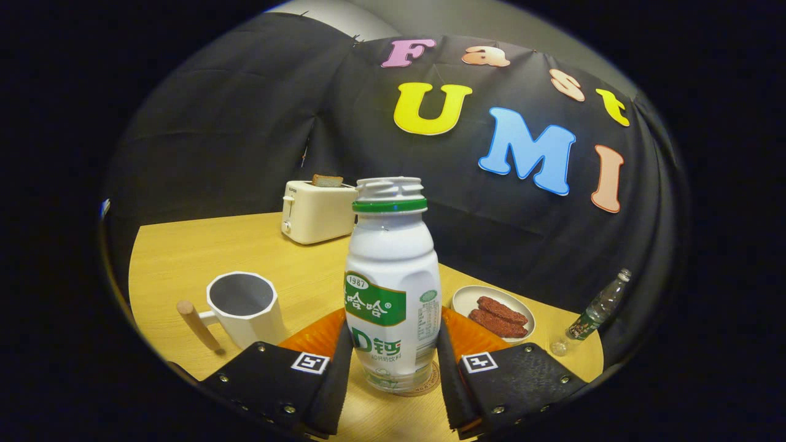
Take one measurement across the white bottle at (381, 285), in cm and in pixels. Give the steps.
Physical size ≈ 4.9 cm
Edge pixels: (344, 285), (440, 285)
Apparent size = 440 - 344 = 96 px
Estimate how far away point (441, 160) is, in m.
0.75
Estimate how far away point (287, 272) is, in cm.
39.8
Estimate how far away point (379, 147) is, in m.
0.88
